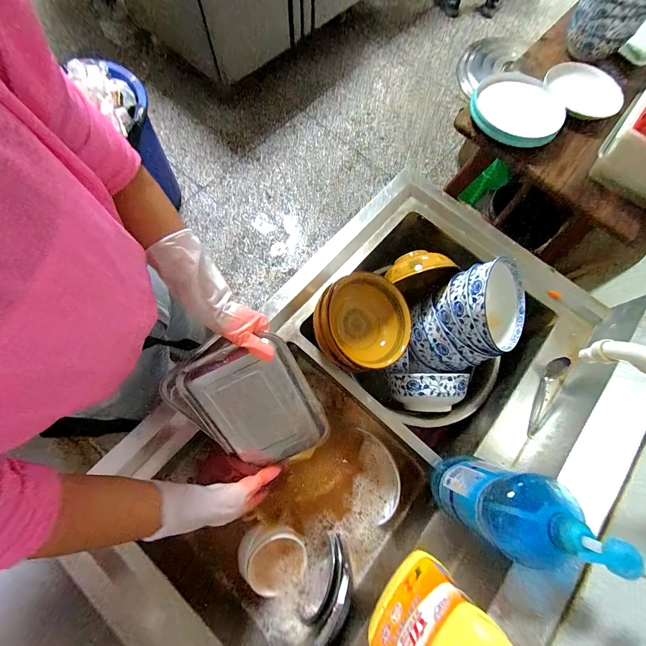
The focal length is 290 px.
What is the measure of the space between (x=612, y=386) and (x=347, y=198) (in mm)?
1703

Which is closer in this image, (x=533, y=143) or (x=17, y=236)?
(x=17, y=236)

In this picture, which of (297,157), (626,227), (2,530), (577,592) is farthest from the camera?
(297,157)

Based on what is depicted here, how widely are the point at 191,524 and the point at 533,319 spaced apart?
2.584ft

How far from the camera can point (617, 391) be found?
0.501 meters

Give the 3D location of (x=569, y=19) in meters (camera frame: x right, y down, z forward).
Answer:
(0.829, -1.020, 0.979)

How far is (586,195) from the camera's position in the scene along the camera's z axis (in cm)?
84.6

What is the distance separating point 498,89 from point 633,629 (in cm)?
131.0

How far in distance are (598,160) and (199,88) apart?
2.438 metres

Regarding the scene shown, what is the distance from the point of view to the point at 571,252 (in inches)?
39.79

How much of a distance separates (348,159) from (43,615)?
235.8cm

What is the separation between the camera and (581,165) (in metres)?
0.838

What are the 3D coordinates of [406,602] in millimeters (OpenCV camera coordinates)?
(117, 394, 410)

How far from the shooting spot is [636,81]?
100.7 centimetres

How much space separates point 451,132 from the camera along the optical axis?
215.7 cm

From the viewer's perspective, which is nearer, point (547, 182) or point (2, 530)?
point (2, 530)

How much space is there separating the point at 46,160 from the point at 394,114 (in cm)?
258.6

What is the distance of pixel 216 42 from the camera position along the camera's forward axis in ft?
5.638

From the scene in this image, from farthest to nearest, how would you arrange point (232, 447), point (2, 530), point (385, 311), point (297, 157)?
point (297, 157), point (385, 311), point (232, 447), point (2, 530)

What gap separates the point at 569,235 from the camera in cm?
98.0

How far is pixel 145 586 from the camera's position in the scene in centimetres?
47.1

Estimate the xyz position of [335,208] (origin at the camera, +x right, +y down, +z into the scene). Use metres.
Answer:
(0.081, -0.730, 1.862)

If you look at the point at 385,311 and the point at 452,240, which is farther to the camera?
the point at 452,240
